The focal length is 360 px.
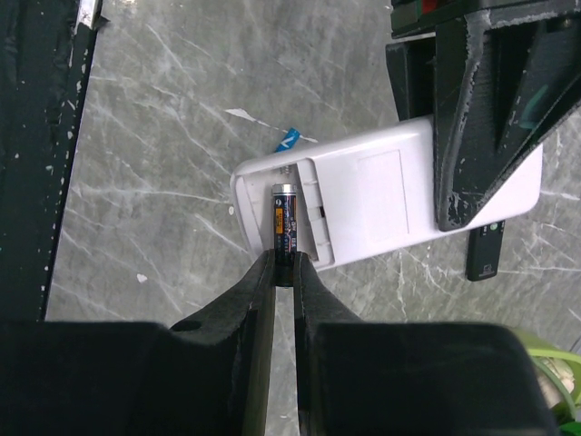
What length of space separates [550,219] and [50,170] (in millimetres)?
534

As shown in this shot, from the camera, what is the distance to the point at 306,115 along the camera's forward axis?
0.316 metres

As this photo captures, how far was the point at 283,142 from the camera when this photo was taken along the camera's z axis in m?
0.312

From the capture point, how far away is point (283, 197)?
14.3 cm

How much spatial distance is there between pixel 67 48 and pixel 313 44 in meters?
0.185

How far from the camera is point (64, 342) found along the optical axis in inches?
1.30

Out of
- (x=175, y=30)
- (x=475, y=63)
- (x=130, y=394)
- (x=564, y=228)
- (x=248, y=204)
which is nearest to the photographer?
(x=130, y=394)

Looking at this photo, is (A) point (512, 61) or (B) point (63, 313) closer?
(A) point (512, 61)

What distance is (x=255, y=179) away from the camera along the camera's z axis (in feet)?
0.473

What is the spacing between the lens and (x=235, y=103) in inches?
11.71

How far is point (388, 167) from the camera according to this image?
14.4 cm

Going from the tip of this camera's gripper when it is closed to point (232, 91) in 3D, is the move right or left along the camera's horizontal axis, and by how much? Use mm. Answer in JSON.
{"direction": "left", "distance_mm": 48}

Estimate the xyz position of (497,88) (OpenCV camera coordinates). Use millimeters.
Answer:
(73, -46, 129)

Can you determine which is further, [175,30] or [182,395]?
[175,30]

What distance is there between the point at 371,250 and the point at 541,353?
37.4 cm

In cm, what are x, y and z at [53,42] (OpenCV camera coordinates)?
(-17.3, -12.3, 25.1)

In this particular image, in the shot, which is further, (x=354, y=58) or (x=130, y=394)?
(x=354, y=58)

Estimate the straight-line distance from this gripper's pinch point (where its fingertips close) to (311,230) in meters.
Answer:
0.017

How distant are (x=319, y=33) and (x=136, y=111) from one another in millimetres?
161

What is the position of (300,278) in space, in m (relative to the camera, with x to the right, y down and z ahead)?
(0.001, 0.019, 0.110)

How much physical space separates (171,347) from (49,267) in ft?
1.127

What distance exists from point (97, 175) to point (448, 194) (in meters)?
0.272

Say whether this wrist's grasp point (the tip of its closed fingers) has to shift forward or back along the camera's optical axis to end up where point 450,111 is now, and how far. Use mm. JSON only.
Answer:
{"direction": "back", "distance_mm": 24}

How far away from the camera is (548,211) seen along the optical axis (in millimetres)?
431

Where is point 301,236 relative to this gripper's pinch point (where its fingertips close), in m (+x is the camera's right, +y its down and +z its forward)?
(0.007, -0.010, 0.004)

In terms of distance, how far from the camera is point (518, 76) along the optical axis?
12.1 cm

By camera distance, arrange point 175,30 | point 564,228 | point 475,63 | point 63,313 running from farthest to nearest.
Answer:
1. point 564,228
2. point 63,313
3. point 175,30
4. point 475,63
